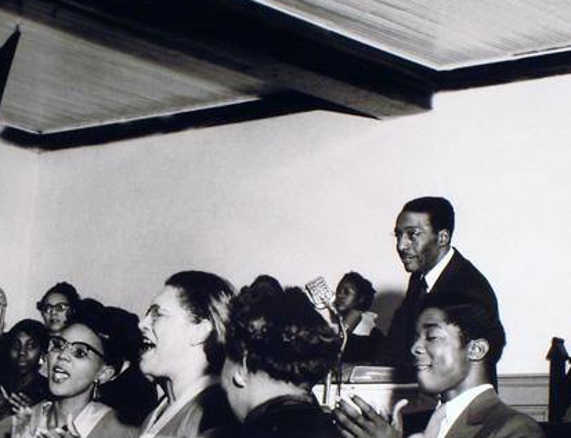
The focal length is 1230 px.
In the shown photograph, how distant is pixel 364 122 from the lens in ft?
22.4

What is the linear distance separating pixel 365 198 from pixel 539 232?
42.1 inches

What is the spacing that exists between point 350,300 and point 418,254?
0.91 meters

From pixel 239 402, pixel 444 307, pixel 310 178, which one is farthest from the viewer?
pixel 310 178

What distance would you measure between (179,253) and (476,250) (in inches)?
81.5

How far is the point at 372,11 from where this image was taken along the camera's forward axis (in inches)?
226

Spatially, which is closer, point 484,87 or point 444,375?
point 444,375

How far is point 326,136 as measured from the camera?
23.0 feet

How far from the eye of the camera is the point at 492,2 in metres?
5.62

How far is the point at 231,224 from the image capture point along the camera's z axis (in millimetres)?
7305

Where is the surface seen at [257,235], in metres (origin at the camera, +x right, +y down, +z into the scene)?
(-0.16, 0.10, 7.16)

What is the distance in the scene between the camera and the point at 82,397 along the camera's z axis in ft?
15.3

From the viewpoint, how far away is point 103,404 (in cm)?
473

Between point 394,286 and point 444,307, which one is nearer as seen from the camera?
point 444,307

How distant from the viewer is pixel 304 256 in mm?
6903

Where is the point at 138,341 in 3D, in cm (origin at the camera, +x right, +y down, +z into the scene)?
(-60, 50, 495)

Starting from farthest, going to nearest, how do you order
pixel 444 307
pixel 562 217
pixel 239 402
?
pixel 562 217 → pixel 444 307 → pixel 239 402

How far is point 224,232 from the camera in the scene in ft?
24.0

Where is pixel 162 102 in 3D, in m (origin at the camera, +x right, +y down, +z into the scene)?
(-0.75, -0.71, 7.49)

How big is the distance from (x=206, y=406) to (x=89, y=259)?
384cm

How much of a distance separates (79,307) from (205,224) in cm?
253

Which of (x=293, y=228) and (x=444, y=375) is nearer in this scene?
(x=444, y=375)

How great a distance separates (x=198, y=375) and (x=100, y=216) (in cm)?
377
